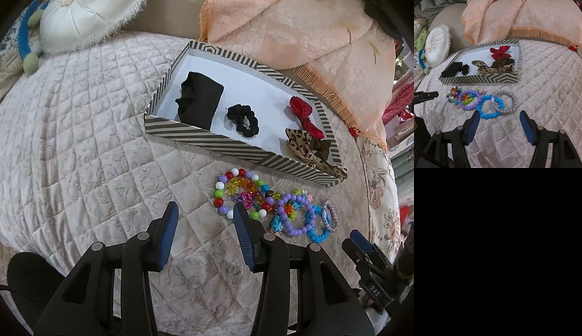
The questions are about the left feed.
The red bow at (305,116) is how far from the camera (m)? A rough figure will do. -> 0.25 m
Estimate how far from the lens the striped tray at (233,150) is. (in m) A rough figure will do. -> 0.18 m
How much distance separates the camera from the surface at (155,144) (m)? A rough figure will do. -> 0.18 m
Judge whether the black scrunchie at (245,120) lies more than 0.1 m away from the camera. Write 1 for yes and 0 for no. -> 1
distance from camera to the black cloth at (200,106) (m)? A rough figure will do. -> 0.16 m
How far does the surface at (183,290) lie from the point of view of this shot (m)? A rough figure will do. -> 0.12 m
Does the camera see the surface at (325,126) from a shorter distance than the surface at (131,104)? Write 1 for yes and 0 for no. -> 0
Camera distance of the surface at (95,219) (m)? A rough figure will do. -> 0.13 m
